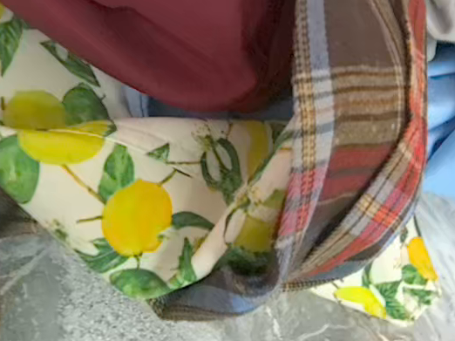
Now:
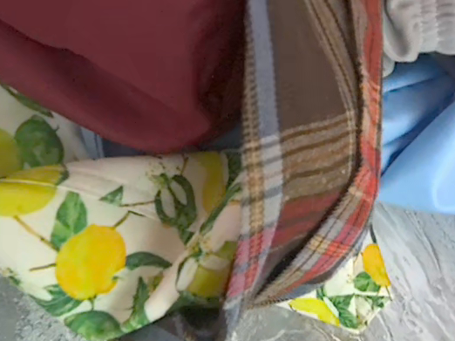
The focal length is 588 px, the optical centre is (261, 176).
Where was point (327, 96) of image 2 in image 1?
[375, 44]
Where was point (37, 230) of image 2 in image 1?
[84, 180]
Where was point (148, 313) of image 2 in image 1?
[195, 269]
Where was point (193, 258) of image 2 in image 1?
[240, 209]
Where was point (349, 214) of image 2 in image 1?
[398, 177]
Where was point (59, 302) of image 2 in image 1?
[105, 257]
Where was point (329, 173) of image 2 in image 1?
[380, 122]
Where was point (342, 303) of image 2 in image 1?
[388, 290]
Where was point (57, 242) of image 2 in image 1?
[104, 195]
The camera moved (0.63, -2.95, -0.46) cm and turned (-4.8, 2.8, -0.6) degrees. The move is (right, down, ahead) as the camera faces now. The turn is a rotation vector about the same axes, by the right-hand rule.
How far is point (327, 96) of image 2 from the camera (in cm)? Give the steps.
Same point in image 1: (375, 44)
Lens distortion: small, but non-square pixels can throw off triangulation
Estimated depth ≈ 18.6 cm
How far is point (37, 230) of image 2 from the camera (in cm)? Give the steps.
Same point in image 1: (84, 180)
Lens distortion: small
With the camera's turn undone = (84, 180) rotated by (4.8, -2.8, 0.6) degrees = (52, 128)
Shift in y = 128 − 230 = -102 px
Pixels from centre = 128 − 176 = -48 px
Depth = (focal length × move down − pixels from centre × move ahead) ÷ shift = (588 × (-2.95) − (-48) × (-0.46)) ÷ (-102) = (-1734.6 − 22.08) ÷ (-102) = -1756.68 ÷ (-102) = 17.2 cm
